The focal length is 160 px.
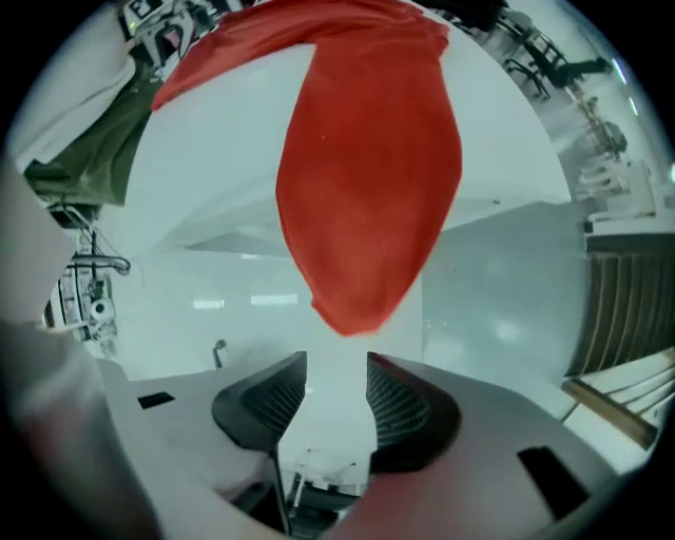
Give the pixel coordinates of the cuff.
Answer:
[353, 311]

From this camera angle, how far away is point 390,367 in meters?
0.084

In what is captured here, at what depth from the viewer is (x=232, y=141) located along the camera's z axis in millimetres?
93
